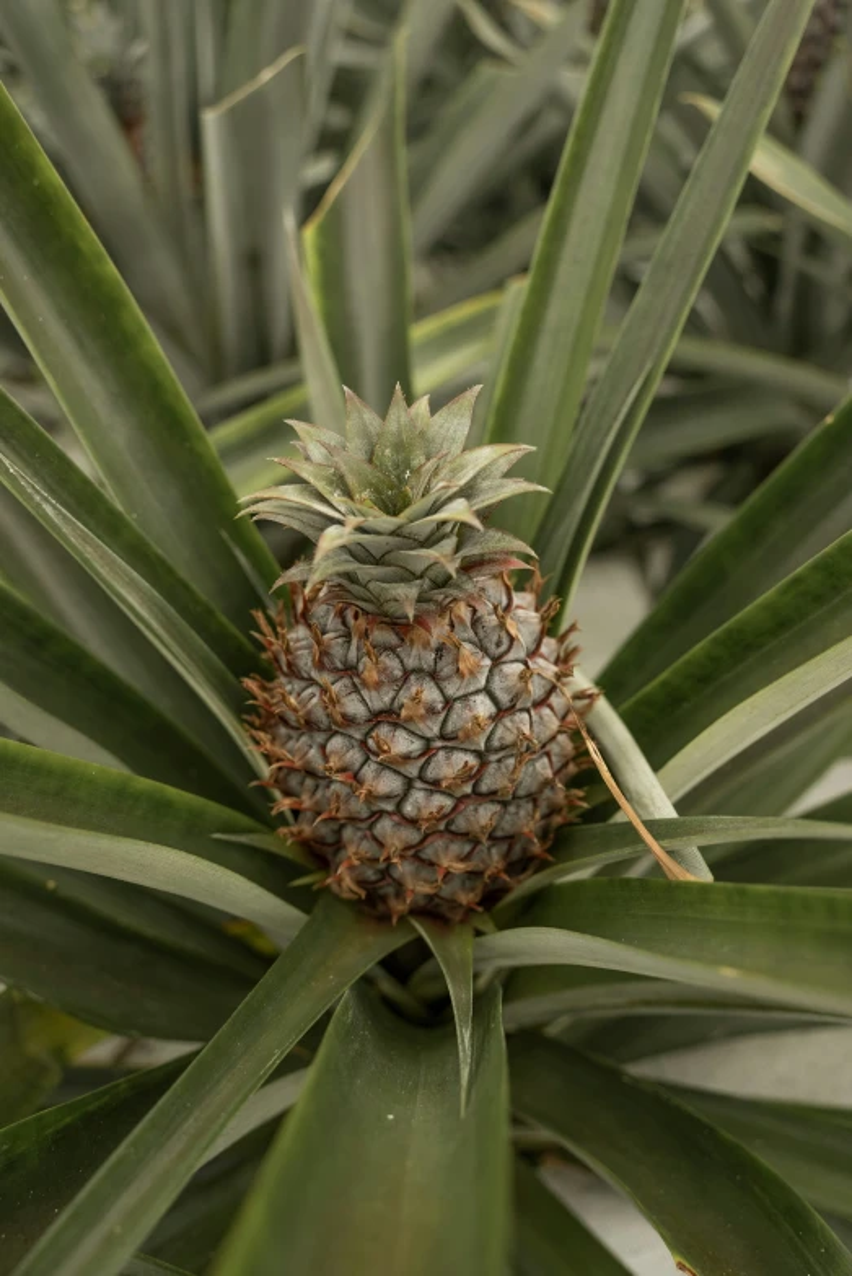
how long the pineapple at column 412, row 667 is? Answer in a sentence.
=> A ruler laid along the pineapple at column 412, row 667 would read about 17.8cm.
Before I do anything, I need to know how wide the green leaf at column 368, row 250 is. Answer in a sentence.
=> The green leaf at column 368, row 250 is approximately 4.5cm in width.
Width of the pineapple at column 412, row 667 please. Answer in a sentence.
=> From the image, the width of the pineapple at column 412, row 667 is estimated at 10.7cm.
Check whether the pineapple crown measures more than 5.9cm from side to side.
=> Yep.
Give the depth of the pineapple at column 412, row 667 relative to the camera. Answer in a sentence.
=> The range from the camera to the pineapple at column 412, row 667 is 51.0cm.
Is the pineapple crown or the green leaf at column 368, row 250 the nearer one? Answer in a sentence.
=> Out of the pineapple crown and the green leaf at column 368, row 250, closest to the camera is the pineapple crown.
